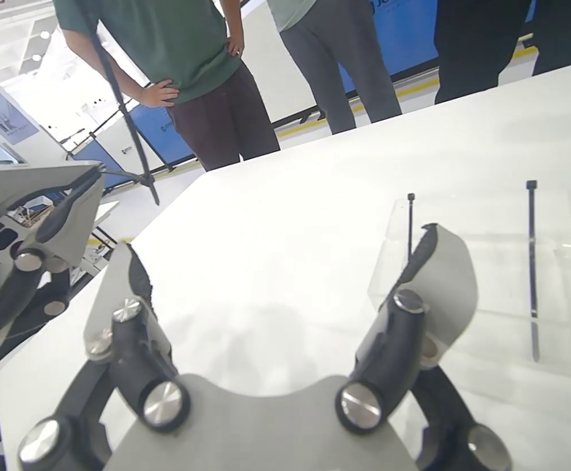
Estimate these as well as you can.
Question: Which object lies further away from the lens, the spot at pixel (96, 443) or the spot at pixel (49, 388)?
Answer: The spot at pixel (49, 388).

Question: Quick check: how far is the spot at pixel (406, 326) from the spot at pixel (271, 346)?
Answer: About 0.165 m.

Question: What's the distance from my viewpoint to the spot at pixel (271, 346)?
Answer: About 0.218 m.

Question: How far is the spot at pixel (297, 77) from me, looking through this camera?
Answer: About 2.158 m.

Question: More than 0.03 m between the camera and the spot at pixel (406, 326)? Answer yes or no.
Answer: Yes.

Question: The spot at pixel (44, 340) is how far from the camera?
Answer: About 0.411 m.

